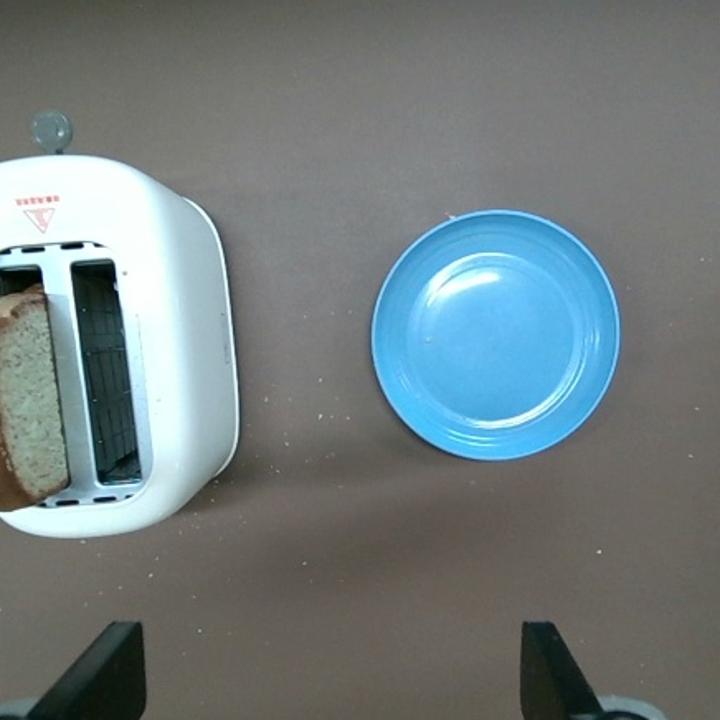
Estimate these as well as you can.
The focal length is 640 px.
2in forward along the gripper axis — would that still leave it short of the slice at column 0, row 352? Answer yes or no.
yes
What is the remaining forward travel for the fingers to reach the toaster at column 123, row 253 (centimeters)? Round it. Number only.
21
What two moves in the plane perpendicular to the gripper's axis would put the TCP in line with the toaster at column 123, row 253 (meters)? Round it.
left: 0.13, up: 0.12
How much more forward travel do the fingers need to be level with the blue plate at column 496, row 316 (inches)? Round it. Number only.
15
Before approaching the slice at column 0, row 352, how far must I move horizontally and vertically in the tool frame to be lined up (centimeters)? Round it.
left: 17, up: 7
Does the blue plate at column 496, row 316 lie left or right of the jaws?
right
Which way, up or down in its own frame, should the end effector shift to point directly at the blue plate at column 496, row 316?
up
